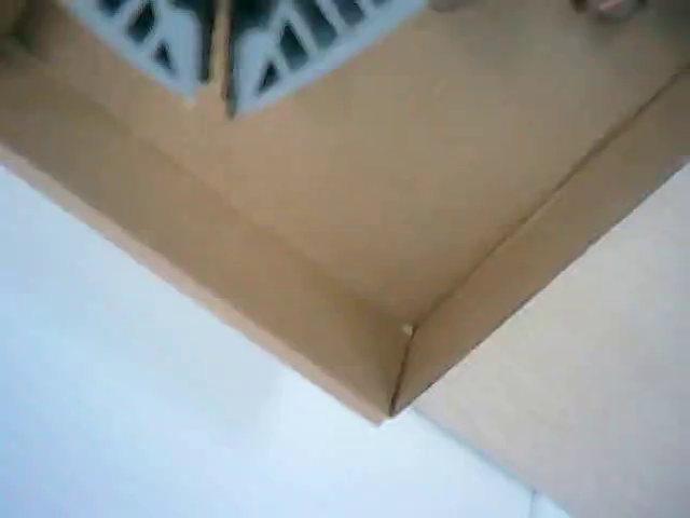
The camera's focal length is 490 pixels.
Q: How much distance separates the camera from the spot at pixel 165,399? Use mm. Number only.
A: 289
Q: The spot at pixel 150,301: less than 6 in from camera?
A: no
